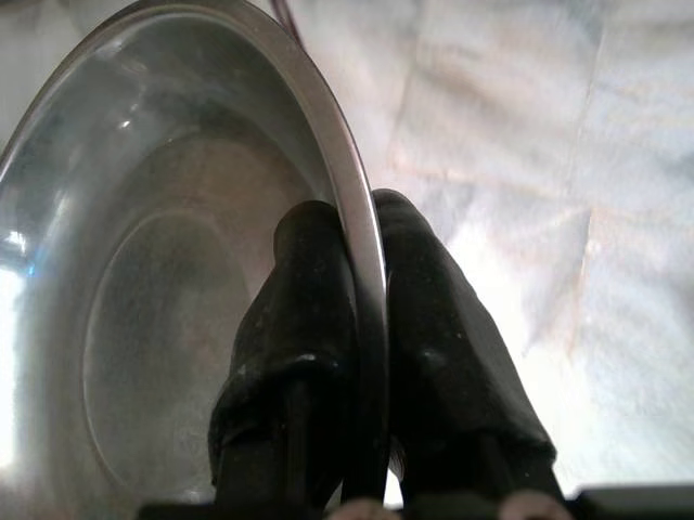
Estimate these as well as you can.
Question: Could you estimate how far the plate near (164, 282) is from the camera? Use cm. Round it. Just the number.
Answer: 15

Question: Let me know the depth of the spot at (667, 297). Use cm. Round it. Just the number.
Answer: 66

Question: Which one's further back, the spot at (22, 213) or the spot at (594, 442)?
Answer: spot at (594, 442)

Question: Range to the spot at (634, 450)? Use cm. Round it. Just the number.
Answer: 64

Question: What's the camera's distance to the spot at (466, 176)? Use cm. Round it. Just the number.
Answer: 69

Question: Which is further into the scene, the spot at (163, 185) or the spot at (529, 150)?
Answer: spot at (529, 150)

